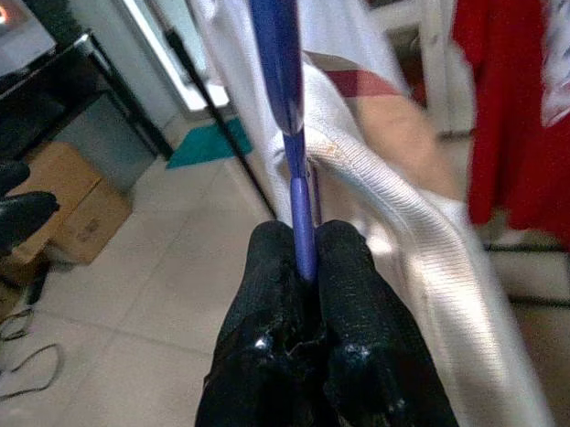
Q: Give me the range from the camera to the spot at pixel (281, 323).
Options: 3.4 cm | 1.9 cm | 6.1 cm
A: 6.1 cm
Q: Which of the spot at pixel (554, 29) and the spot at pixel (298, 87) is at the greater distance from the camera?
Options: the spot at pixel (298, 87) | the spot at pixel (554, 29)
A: the spot at pixel (554, 29)
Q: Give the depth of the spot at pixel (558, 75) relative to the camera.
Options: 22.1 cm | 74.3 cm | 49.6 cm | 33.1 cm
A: 49.6 cm
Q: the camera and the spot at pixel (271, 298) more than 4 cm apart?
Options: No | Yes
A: Yes
